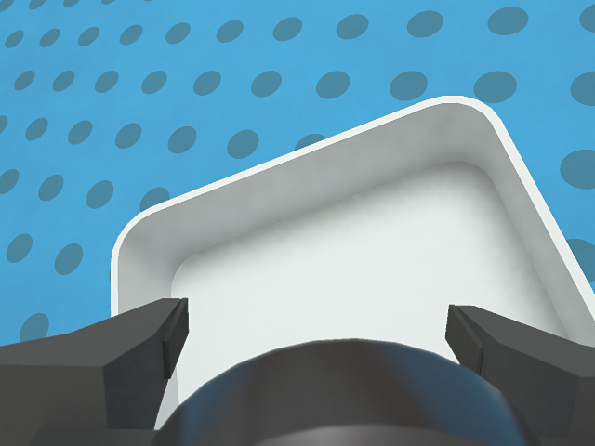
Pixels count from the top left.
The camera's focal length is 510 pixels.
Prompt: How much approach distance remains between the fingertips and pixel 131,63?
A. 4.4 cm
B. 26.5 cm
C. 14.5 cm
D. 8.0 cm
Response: B

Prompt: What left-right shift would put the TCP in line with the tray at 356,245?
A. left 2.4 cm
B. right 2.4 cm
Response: B

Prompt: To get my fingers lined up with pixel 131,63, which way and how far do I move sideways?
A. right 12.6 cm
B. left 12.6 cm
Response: B

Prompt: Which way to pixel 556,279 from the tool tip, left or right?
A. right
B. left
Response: A

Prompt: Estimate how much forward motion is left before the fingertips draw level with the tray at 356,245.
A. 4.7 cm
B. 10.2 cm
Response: B

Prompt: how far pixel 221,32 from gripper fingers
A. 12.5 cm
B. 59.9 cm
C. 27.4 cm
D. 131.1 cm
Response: C

